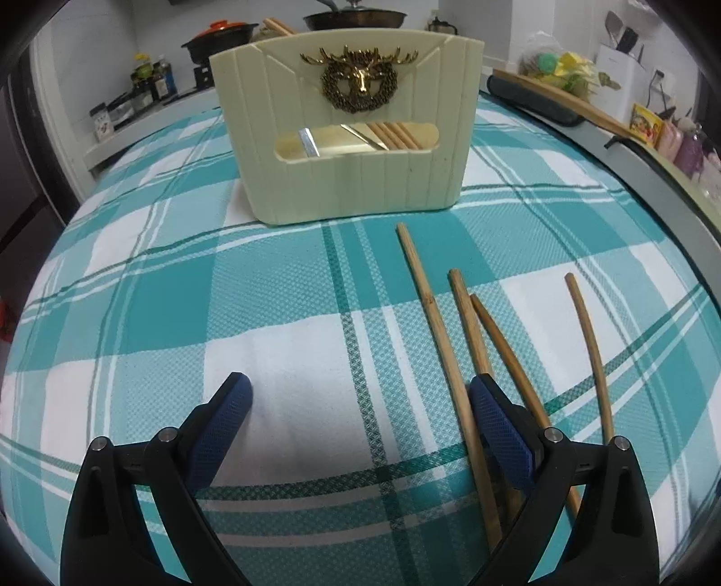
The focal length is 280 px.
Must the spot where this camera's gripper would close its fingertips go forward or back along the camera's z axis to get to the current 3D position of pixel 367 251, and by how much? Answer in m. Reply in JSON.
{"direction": "forward", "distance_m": 0.032}

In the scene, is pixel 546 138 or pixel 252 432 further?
pixel 546 138

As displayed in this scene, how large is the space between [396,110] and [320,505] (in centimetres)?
18.8

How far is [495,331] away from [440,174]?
10.5cm

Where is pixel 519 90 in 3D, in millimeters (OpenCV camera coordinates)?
(312, -402, 355)

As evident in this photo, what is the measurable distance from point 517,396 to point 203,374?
0.495 feet

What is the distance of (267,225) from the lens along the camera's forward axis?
0.186 meters

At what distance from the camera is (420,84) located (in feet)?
0.367

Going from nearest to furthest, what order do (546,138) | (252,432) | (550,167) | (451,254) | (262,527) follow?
1. (262,527)
2. (252,432)
3. (451,254)
4. (550,167)
5. (546,138)

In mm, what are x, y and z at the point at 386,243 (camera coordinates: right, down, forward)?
(17, -34, 167)

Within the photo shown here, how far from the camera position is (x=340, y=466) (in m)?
0.094

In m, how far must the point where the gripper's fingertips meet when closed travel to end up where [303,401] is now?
0.031

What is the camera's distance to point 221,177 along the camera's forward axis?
237mm

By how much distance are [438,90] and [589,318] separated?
157 millimetres

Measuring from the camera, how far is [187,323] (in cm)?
13.7

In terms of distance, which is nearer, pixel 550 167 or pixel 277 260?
pixel 277 260

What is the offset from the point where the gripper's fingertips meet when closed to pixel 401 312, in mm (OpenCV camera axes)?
(22, -28, 7)

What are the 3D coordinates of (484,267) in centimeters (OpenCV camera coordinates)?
(7.6, -1.9, 15.4)

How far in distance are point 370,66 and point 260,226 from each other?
0.129m

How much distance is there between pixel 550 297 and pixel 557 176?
0.198 metres

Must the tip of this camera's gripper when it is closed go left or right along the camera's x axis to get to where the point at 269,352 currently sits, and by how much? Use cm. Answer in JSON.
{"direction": "left", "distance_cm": 4.2}

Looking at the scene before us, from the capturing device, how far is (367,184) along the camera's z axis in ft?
0.536

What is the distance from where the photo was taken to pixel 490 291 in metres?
0.143

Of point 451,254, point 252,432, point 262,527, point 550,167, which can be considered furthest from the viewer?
point 550,167

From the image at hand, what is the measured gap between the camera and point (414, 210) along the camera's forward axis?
0.606 ft

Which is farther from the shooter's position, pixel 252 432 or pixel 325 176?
pixel 325 176

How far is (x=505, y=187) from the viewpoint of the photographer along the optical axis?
208 millimetres
